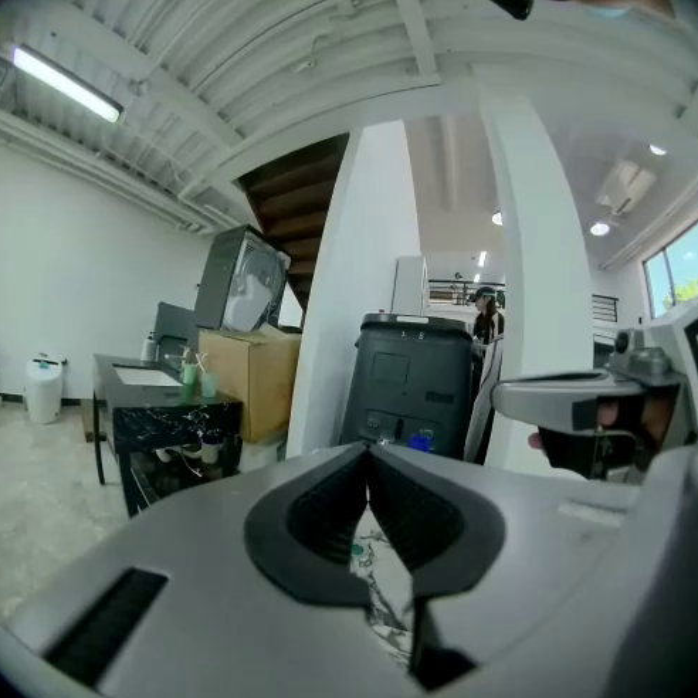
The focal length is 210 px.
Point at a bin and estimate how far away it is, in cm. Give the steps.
Position in the image: (406, 382)
Edges: (351, 376), (470, 392)
Apparent span = sqrt((470 - 351)^2 + (392 - 376)^2) = 120 px
Actual span ≈ 52.3 cm
Distance from the camera = focal length * actual span / apparent span = 210 * 52.3 / 120 = 91.5 cm
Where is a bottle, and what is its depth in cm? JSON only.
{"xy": [207, 385], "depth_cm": 78.8}
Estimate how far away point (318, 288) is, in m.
1.018
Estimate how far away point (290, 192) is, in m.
1.896
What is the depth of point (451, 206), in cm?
486.7
